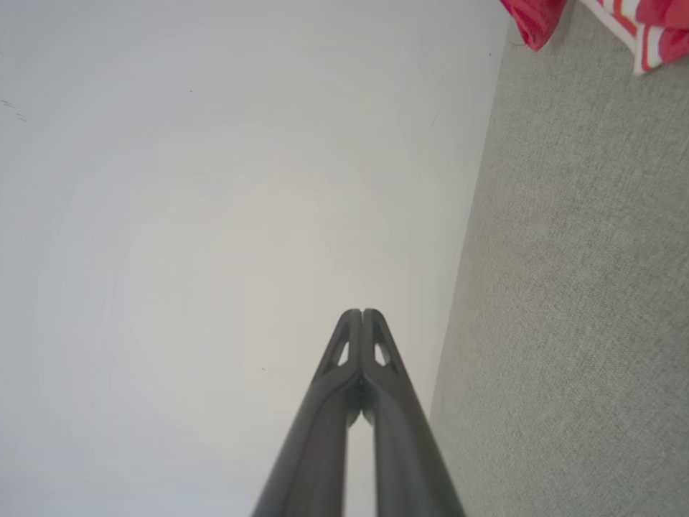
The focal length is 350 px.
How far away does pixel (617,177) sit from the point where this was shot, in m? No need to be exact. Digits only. 0.16
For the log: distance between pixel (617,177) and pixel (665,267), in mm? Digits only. 48
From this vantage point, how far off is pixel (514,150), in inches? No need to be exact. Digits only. 10
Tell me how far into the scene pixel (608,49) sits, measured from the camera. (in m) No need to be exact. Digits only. 0.16
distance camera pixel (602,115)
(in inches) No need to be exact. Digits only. 7
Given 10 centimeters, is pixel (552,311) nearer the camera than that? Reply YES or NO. NO
